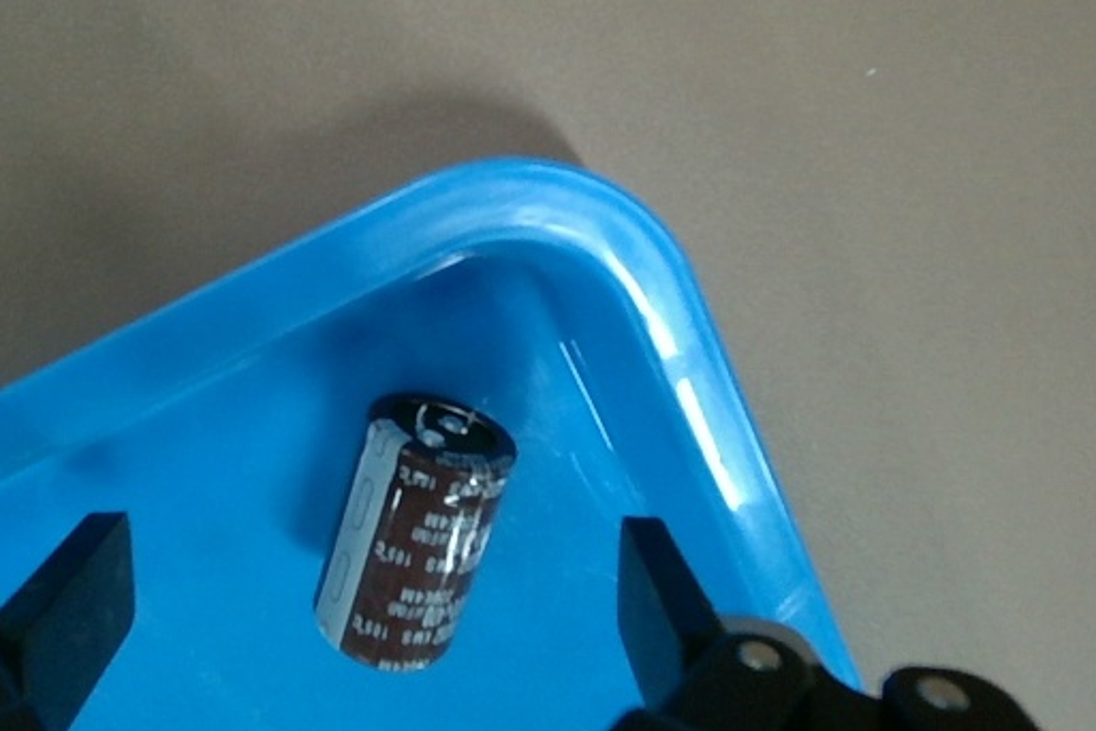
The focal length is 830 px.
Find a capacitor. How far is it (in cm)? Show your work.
Location: (436, 462)
Endpoints: (366, 663), (453, 402)
Apparent size = sqrt((453 - 366)^2 + (663 - 402)^2) = 275 px
Actual size: about 5.2 cm
Depth = focal length * actual size / apparent size = 830 * 5.2 / 275 = 15.7 cm
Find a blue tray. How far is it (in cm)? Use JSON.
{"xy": [509, 287], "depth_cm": 16.8}
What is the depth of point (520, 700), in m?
0.196
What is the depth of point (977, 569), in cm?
20.3
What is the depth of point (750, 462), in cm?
15.2
